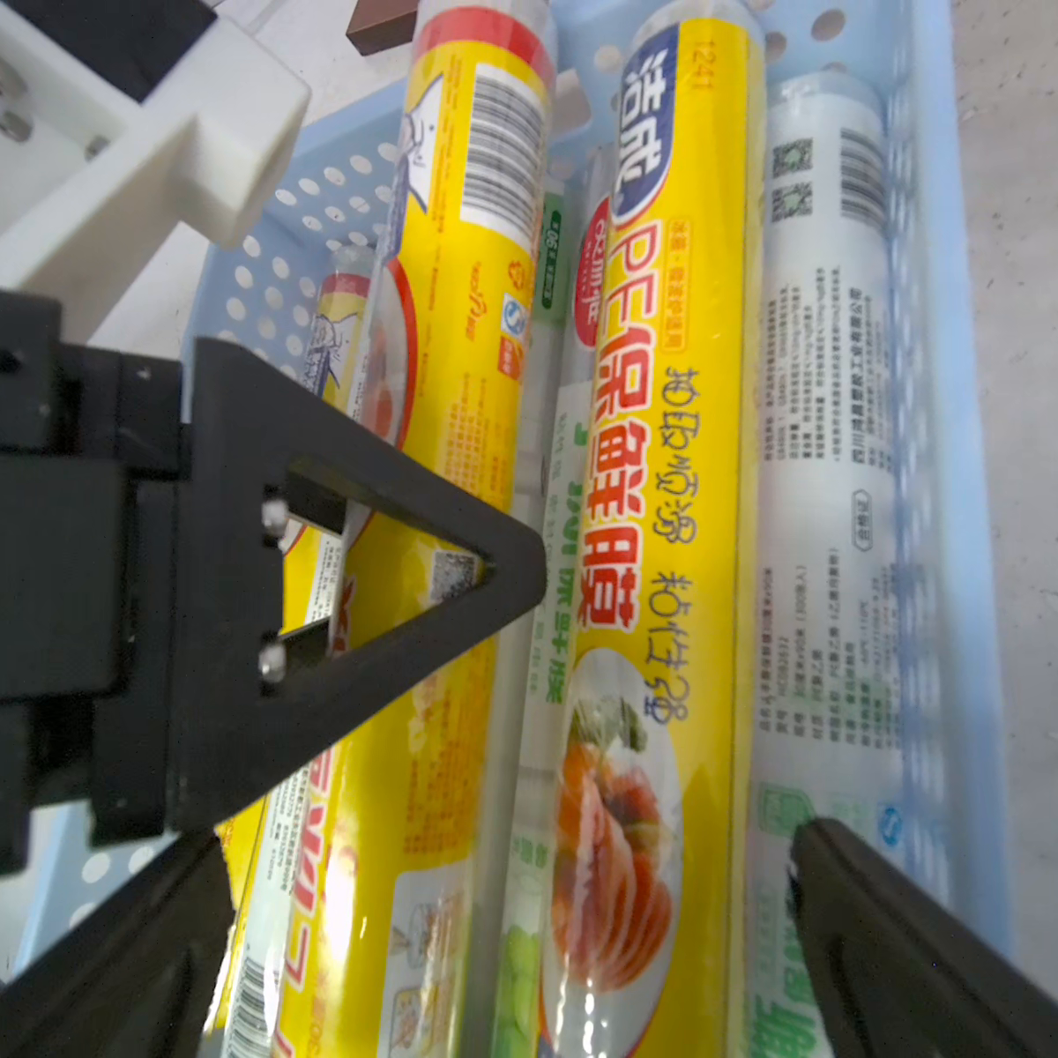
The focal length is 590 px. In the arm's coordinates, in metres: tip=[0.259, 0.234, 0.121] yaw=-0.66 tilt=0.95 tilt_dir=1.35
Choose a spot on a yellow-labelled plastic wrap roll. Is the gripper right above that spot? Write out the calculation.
Yellow-labelled plastic wrap roll: at (641, 972)
Going straight down, the gripper lands at: (575, 839)
Gap right in the picture: about 0.011 m
Gap up in the picture: about -0.019 m
Picture right, in the arm's axes = (cos(yaw), sin(yaw)) = (cos(-0.66), sin(-0.66)) = (0.790, -0.613)
Picture up, in the arm's axes = (-sin(yaw), cos(yaw)) = (0.613, 0.790)
Move = gap right * picture right + gap up * picture up = 0.011 * (0.790, -0.613) + (-0.019) * (0.613, 0.790) = (-0.003, -0.022) m
New position = tip + move = (0.259, 0.234) + (-0.003, -0.022) = (0.256, 0.212) m
Length of the move = sqrt((-0.003)^2 + (-0.022)^2) = 0.022 m
Lined up (within 0.02 m)? 0.022 >= 0.02, so no
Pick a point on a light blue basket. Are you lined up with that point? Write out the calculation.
Light blue basket: at (253, 306)
Going straight down, the gripper lands at: (575, 839)
Gap right in the picture: about -0.154 m
Gap up in the picture: about 0.189 m
Picture right, in the arm's axes = (cos(yaw), sin(yaw)) = (cos(-0.66), sin(-0.66)) = (0.790, -0.613)
Picture up, in the arm's axes = (-sin(yaw), cos(yaw)) = (0.613, 0.790)
Move = gap right * picture right + gap up * picture up = -0.154 * (0.790, -0.613) + 0.189 * (0.613, 0.790) = (-0.006, 0.244) m
New position = tip + move = (0.259, 0.234) + (-0.006, 0.244) = (0.253, 0.478) m
Length of the move = sqrt((-0.006)^2 + 0.244^2) = 0.244 m
Lined up (within 0.02 m)? 0.244 >= 0.02, so no
